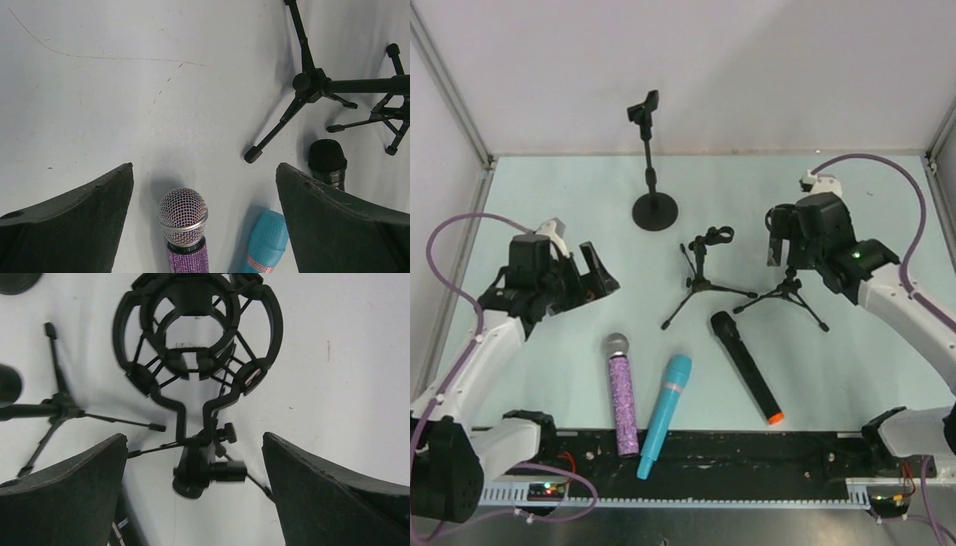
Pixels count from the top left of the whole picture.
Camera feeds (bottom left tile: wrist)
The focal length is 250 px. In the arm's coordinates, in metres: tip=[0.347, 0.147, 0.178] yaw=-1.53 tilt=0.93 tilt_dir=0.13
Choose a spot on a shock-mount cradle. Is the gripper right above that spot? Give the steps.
Shock-mount cradle: pixel (196, 330)
Where the gripper would land: (194, 438)
Offset right in the picture ≈ -0.017 m
Offset up in the picture ≈ 0.127 m
Picture right, in the arm's axes = (cos(yaw), sin(yaw)) = (cos(-1.53), sin(-1.53)) = (0.041, -0.999)
Picture up, in the arm's axes = (-sin(yaw), cos(yaw)) = (0.999, 0.041)
Move = offset right × picture right + offset up × picture up = -0.017 × (0.041, -0.999) + 0.127 × (0.999, 0.041) = (0.126, 0.022) m
Target = tip + move = (0.347, 0.147) + (0.126, 0.022) = (0.473, 0.169) m
Distance to move = √(0.126² + 0.022²) = 0.128 m
Lined up (within 0.02 m)? 0.128 ≥ 0.02, so no
